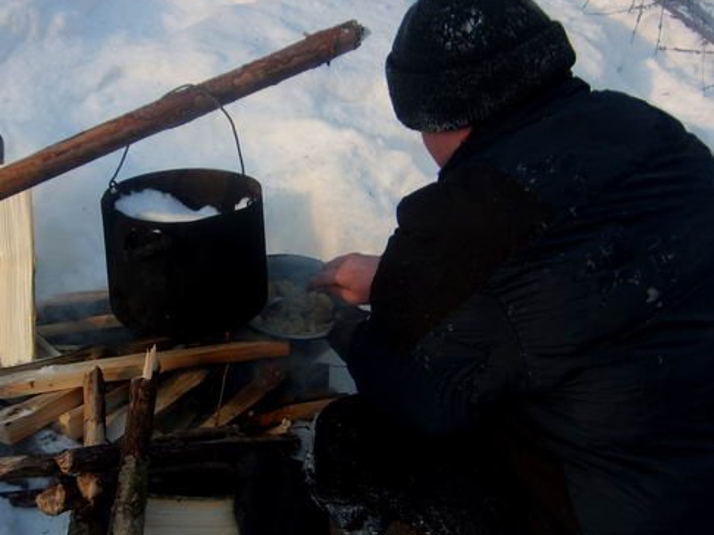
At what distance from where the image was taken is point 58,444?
3.00 meters

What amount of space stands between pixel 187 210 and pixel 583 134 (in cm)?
184

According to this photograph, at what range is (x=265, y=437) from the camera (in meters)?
2.98

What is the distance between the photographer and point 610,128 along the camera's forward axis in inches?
84.5

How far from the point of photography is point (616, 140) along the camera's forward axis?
83.4 inches

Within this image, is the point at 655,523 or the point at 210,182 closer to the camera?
the point at 655,523

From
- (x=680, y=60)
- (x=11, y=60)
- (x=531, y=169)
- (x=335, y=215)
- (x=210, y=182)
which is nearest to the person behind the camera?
(x=531, y=169)

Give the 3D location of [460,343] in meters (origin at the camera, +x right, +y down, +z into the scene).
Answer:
(0.27, 0.20, 2.19)

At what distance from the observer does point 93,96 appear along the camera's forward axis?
5.46 m

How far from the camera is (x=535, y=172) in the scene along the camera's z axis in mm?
2059

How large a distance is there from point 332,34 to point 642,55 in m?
6.22

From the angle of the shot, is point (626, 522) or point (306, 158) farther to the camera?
point (306, 158)

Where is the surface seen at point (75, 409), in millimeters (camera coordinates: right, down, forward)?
(-1088, 547, 3063)

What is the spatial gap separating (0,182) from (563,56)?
1.85 metres

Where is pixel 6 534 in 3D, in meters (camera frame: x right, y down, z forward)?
(-1.23, 0.93, 2.72)

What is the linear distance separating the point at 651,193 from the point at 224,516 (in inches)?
66.9

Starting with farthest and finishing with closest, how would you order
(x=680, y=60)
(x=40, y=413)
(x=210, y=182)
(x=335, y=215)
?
1. (x=680, y=60)
2. (x=335, y=215)
3. (x=210, y=182)
4. (x=40, y=413)

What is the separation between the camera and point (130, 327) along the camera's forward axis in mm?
3218

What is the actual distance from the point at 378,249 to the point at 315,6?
123 inches

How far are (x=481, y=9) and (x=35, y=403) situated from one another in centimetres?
208

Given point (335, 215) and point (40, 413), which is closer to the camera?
point (40, 413)

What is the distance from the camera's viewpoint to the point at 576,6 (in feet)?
28.6

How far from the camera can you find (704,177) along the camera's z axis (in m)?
2.20
